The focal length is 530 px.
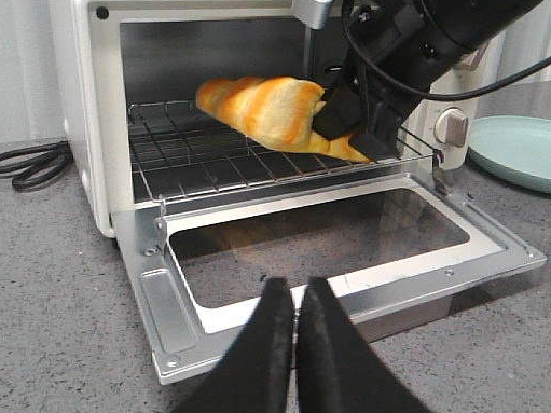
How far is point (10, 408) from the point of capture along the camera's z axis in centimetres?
31.2

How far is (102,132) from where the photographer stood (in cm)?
36.8

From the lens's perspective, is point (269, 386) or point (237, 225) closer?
point (269, 386)

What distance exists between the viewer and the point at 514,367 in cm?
34.7

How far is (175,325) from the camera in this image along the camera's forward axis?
0.320 meters

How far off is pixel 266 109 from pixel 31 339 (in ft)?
0.748

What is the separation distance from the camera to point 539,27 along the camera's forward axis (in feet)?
3.021

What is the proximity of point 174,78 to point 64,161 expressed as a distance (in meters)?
0.143

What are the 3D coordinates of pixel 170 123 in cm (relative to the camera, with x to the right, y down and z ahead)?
(-11.8, -9.4, 60.2)

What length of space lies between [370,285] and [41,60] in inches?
17.79

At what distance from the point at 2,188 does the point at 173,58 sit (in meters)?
0.211

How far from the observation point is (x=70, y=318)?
1.229 ft

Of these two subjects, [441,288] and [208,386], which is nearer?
[208,386]

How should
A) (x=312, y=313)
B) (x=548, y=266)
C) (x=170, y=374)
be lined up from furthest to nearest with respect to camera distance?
(x=548, y=266) > (x=170, y=374) > (x=312, y=313)

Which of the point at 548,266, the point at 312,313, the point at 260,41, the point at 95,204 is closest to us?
the point at 312,313

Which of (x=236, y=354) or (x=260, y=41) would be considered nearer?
(x=236, y=354)

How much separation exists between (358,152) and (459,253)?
0.359 ft

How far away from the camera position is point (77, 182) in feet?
1.775

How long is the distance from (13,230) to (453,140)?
401mm

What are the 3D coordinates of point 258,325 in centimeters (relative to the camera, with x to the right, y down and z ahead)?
(-0.3, 2.0, 9.1)

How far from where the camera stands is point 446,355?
354mm

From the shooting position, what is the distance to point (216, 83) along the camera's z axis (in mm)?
480

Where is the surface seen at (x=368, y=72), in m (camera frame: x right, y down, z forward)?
(0.064, -0.092, 0.357)
